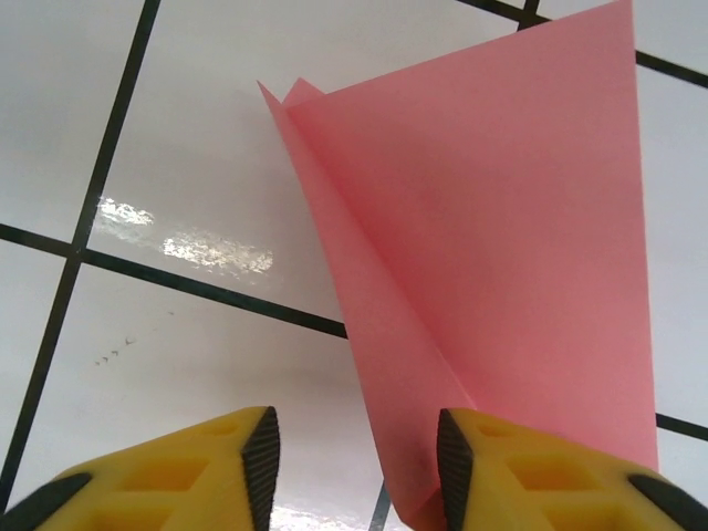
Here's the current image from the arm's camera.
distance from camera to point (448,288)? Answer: roughly 12.1cm
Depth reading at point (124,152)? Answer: roughly 11.7cm
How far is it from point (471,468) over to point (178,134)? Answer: roughly 10.6cm
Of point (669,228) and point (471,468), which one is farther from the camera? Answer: point (669,228)
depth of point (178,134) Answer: roughly 11.7cm
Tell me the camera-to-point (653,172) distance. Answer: roughly 12.7cm
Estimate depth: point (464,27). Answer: roughly 12.3cm
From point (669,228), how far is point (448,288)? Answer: roughly 7.0cm
